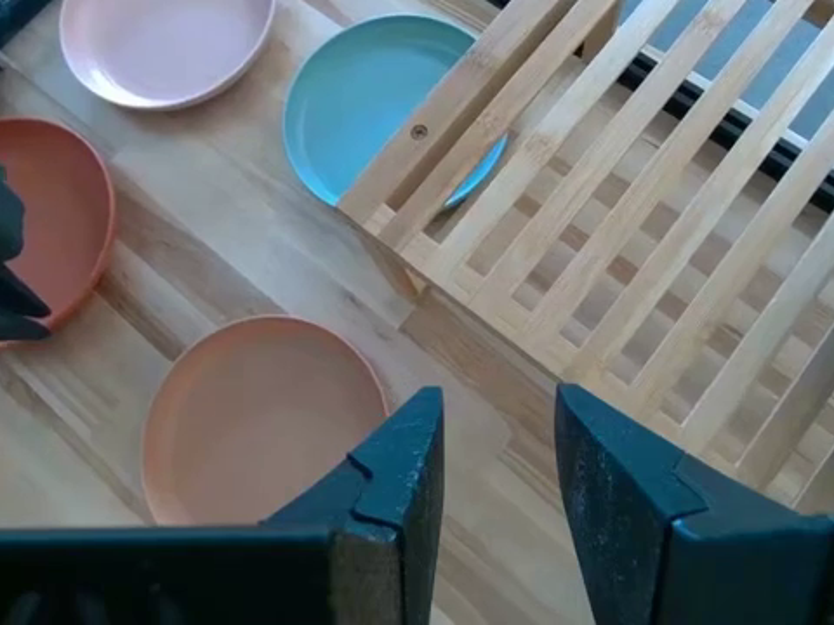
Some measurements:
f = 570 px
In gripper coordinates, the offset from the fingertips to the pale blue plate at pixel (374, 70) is 3.0 inches to the left, 3.2 inches up and 17.1 inches forward.
